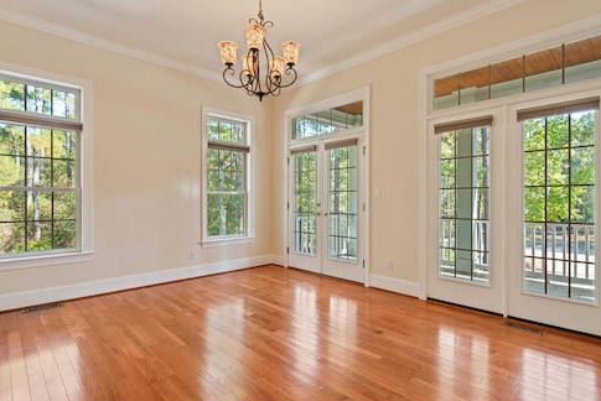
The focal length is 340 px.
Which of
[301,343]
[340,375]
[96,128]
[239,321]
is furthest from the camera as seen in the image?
[96,128]

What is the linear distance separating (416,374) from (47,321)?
11.4ft

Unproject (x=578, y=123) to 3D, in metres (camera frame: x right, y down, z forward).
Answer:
(2.45, -0.68, 2.88)

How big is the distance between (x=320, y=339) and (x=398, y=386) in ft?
2.84

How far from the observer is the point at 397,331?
3.00m

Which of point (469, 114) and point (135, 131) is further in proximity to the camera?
point (135, 131)

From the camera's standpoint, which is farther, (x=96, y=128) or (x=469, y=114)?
(x=96, y=128)

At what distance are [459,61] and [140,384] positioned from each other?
4137 mm

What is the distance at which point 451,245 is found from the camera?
3735mm

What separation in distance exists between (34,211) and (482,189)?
4.98m

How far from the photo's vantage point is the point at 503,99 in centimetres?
330

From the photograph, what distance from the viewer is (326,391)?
206 centimetres

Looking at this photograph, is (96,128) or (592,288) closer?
(592,288)

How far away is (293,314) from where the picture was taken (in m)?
3.45

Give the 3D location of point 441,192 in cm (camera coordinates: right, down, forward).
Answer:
(164, -9, 383)

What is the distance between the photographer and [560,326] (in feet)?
9.63

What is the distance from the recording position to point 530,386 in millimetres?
2073

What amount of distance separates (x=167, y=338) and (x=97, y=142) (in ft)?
8.84

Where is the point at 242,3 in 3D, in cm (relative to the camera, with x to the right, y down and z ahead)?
(-59, -203, 351)

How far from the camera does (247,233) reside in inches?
230

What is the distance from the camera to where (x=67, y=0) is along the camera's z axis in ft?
11.5

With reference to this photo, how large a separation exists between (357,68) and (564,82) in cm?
250

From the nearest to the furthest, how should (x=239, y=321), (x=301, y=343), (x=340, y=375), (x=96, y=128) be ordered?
(x=340, y=375) < (x=301, y=343) < (x=239, y=321) < (x=96, y=128)
